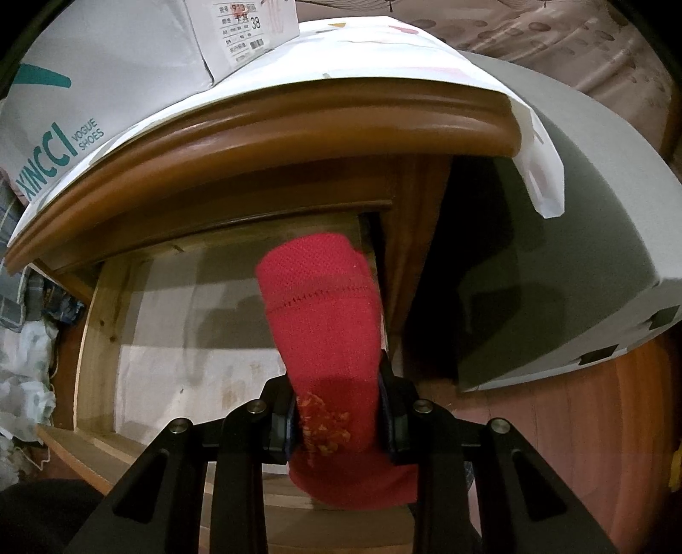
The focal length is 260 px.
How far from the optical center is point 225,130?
2.80 inches

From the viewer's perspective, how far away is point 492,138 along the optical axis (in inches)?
2.75

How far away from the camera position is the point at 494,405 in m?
0.41

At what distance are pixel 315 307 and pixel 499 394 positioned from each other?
0.50 meters

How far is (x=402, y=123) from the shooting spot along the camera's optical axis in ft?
0.23

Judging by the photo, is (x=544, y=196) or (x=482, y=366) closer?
(x=544, y=196)

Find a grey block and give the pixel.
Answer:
(567, 264)

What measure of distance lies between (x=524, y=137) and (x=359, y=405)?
119mm

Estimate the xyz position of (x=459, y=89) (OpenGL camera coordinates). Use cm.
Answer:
(3.8, 6.5, -6.0)

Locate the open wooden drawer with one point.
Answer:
(98, 333)

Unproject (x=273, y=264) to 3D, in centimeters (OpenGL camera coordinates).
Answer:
(-2.6, 1.0, -9.9)

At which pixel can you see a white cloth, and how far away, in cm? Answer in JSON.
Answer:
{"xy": [537, 171], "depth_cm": 8.2}

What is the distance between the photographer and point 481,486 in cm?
5.3

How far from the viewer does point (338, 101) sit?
0.07 m

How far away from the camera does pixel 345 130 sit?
0.07 metres

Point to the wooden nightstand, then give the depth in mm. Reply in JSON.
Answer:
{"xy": [264, 141], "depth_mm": 74}

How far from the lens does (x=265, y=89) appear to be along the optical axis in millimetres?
62

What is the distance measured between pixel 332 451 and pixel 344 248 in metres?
0.07

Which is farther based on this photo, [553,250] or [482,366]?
[482,366]

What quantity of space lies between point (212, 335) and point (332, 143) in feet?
0.85

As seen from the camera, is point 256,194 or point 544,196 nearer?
point 544,196
